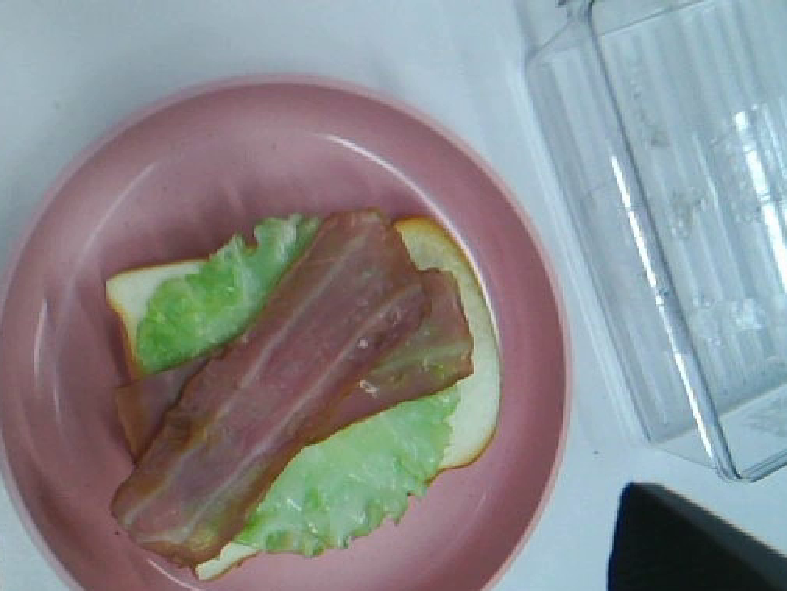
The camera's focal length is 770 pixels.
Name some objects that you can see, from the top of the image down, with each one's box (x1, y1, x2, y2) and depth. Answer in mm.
1. bacon slice: [112, 211, 429, 566]; 265 mm
2. green lettuce leaf: [137, 215, 319, 373]; 261 mm
3. bread slice: [106, 217, 502, 580]; 289 mm
4. bacon slice: [115, 270, 472, 457]; 275 mm
5. green lettuce leaf: [235, 385, 458, 555]; 274 mm

